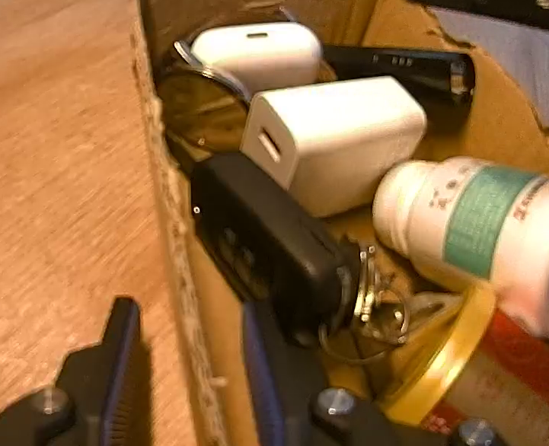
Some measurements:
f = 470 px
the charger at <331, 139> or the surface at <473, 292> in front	The surface at <473, 292>
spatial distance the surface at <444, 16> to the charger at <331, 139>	31.0 centimetres
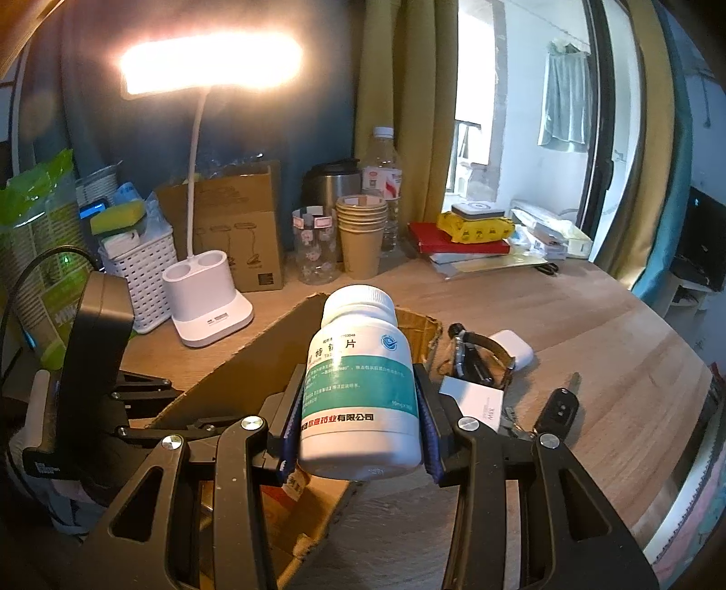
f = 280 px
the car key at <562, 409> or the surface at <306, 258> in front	The car key at <562, 409>
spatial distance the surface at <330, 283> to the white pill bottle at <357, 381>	33.9 centimetres
